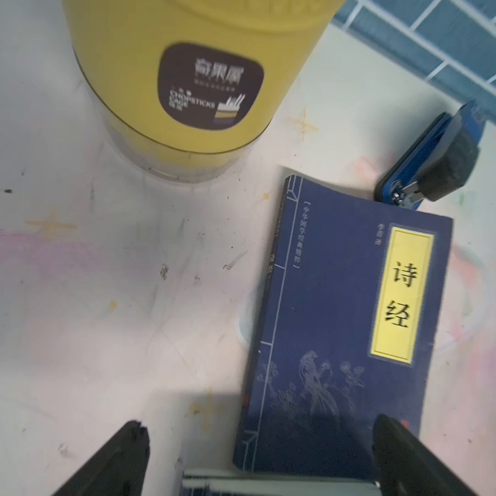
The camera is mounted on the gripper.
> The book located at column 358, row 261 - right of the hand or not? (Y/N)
Y
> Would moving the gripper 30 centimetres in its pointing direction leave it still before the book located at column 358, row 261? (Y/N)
N
